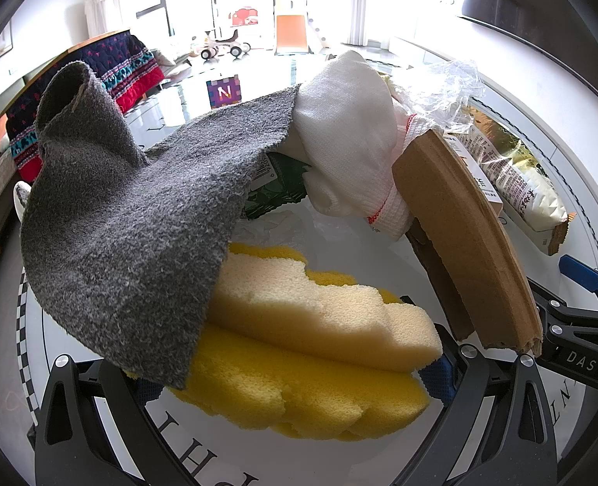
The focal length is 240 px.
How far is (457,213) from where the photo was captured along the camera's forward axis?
0.078 meters

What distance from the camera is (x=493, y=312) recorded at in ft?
0.227

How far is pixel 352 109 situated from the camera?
105mm

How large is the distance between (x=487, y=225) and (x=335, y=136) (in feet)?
0.257

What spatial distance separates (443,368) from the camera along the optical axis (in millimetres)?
62

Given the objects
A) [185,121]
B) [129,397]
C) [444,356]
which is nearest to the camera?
[129,397]

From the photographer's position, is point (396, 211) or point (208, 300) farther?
point (396, 211)

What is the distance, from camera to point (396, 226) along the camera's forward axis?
104mm

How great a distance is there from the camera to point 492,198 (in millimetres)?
144

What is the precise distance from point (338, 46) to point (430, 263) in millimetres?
3542

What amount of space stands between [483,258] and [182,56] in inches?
99.30

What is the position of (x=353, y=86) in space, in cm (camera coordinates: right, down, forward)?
(3.0, -8.5, 10.9)

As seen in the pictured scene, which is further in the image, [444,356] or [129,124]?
[129,124]

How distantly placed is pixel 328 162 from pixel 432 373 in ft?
0.325

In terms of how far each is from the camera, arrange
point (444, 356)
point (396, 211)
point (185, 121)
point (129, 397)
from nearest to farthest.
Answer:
1. point (129, 397)
2. point (444, 356)
3. point (396, 211)
4. point (185, 121)

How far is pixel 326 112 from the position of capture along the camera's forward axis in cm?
10.6

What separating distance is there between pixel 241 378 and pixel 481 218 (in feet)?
0.321

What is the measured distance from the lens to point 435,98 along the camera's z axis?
11.9 centimetres

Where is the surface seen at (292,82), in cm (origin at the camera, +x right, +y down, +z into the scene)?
(-0.9, -23.1, 29.2)

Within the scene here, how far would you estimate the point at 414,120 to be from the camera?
110 mm

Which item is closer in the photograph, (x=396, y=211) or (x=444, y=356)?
(x=444, y=356)

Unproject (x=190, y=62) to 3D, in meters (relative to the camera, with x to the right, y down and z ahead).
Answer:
(-1.244, -2.092, 1.984)

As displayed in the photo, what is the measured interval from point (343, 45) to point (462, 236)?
3.636 m
